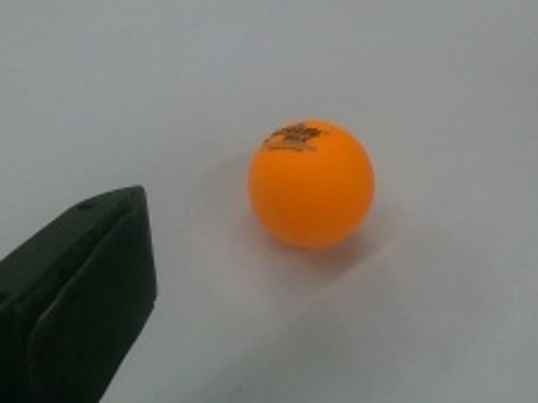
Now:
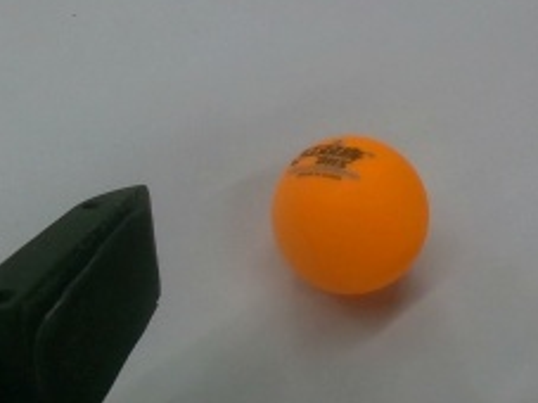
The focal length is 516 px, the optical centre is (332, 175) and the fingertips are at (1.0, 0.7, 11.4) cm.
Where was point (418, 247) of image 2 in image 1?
[366, 208]
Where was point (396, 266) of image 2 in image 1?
[349, 224]
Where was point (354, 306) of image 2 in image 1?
[315, 260]
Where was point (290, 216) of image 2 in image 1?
[262, 183]
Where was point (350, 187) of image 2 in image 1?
[309, 159]
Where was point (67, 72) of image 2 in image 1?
[66, 74]
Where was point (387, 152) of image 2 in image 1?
[340, 132]
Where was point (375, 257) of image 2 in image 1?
[330, 213]
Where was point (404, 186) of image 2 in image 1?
[353, 158]
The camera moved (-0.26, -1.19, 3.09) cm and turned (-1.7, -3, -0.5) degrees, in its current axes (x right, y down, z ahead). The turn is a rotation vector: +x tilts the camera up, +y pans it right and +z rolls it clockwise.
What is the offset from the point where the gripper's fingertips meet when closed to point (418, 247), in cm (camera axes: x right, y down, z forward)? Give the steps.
Match in image 1: (366, 208)
Lens distortion: small
Without the rotation = (366, 208) rotated by (1.7, 3, 0.5) degrees = (393, 193)
Disparity in y = 193 − 247 = -54 px
Pixels from centre = 193 − 175 = 18 px
Depth = (focal length × move down − pixels from centre × move ahead) ÷ disparity = (516 × (-1.19) − 18 × 3.09) ÷ (-54) = (-614.04 − 55.62) ÷ (-54) = -669.66 ÷ (-54) = 12.4 cm
Right of the camera = (x − centre x) × depth ÷ focal length = (418 − 332) × 12.4 ÷ 516 = 2.1 cm
Down from the camera = (y − centre y) × depth ÷ focal length = (247 − 175) × 12.4 ÷ 516 = 1.7 cm
From the fingertips = (right, down, depth) − fingertips = (2.1, 1.7, 12.4) − (1.0, 0.7, 11.4) = (1.1, 1.0, 1.0) cm
Between the fingers? maybe
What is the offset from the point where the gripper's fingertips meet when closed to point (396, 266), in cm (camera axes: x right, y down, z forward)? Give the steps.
Match in image 1: (349, 224)
Lens distortion: small
Without the rotation = (349, 224) rotated by (1.7, 3, 0.5) degrees = (376, 209)
Disparity in y = 209 − 266 = -57 px
Pixels from centre = 209 − 175 = 34 px
Depth = (focal length × move down − pixels from centre × move ahead) ÷ disparity = (516 × (-1.19) − 34 × 3.09) ÷ (-57) = (-614.04 − 105.06) ÷ (-57) = -719.1 ÷ (-57) = 12.6 cm
Right of the camera = (x − centre x) × depth ÷ focal length = (396 − 332) × 12.6 ÷ 516 = 1.6 cm
Down from the camera = (y − centre y) × depth ÷ focal length = (266 − 175) × 12.6 ÷ 516 = 2.2 cm
From the fingertips = (right, down, depth) − fingertips = (1.6, 2.2, 12.6) − (1.0, 0.7, 11.4) = (0.6, 1.5, 1.2) cm
Between the fingers? maybe
